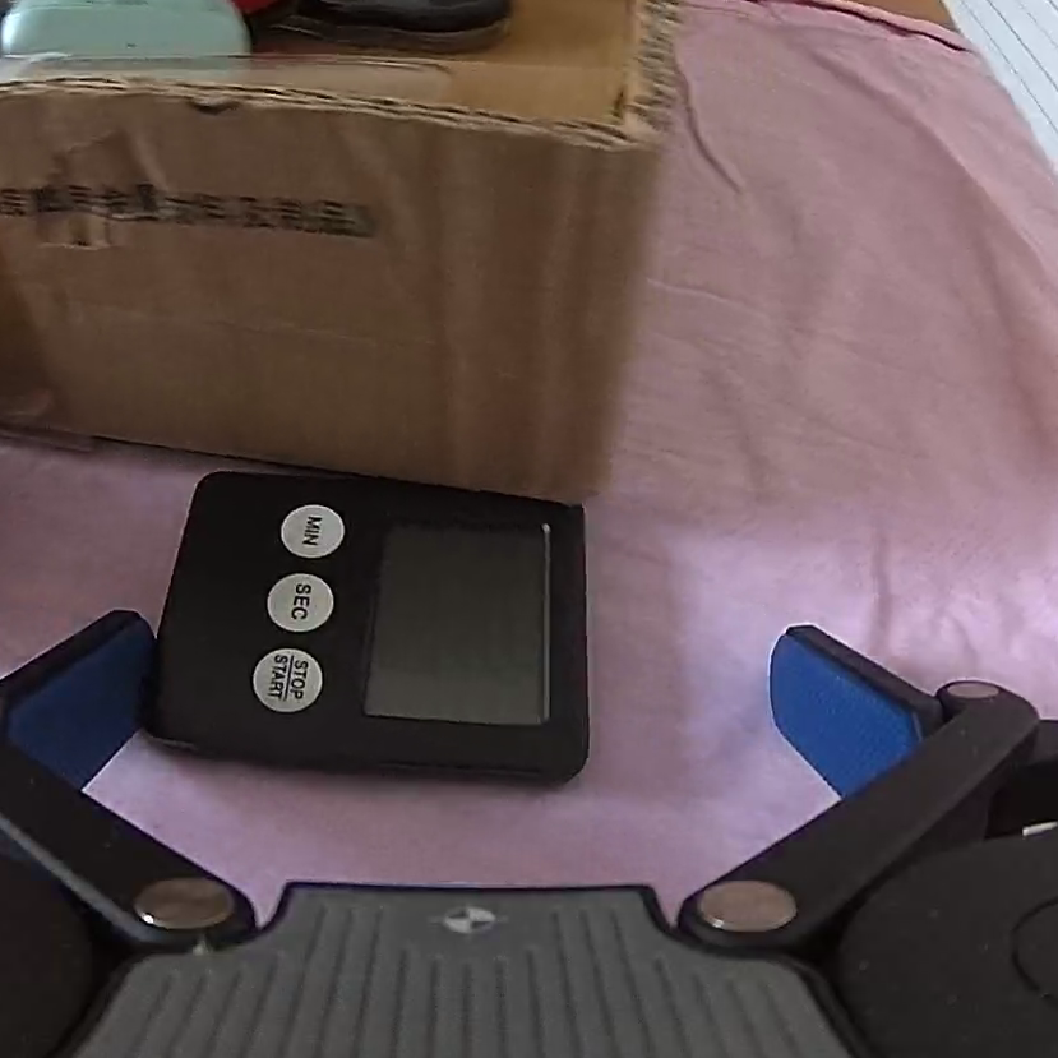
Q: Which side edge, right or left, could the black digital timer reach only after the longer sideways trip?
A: Right
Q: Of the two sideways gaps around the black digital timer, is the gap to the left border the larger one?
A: No
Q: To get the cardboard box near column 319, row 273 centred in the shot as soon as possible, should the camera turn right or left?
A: Left
